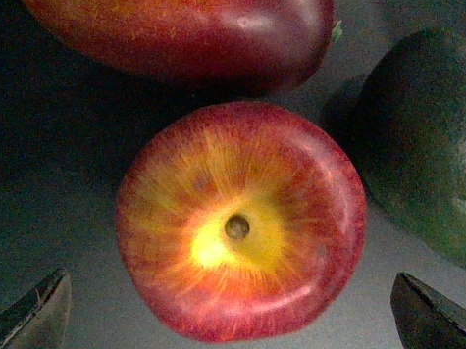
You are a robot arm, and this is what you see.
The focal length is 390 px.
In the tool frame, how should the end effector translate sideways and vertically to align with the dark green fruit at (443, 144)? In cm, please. 6.6 centimeters right, then 2.5 centimeters up.
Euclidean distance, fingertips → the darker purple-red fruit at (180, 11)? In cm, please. 7.1 centimeters.
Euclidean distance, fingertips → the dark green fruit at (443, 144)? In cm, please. 7.9 centimeters.
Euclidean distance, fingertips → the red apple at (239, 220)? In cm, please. 1.7 centimeters.
